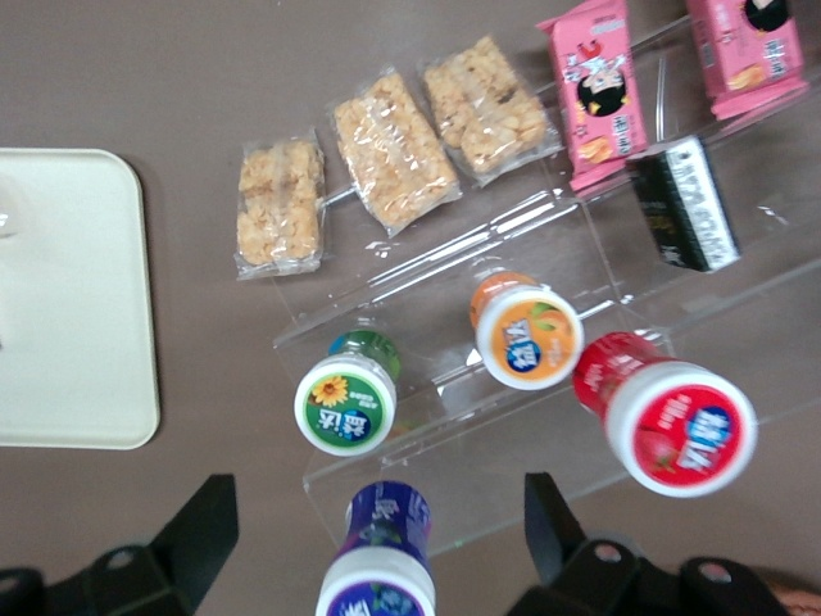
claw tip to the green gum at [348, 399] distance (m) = 0.116
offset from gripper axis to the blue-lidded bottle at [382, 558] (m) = left by 0.006, down by 0.071
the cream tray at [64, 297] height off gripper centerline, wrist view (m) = up by 0.027
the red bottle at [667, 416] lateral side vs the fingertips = right
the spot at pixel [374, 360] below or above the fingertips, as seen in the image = above
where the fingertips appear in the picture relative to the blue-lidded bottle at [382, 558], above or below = above
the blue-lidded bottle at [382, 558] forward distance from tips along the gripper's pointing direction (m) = 0.064
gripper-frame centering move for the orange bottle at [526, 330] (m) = right by 0.067, up by 0.029
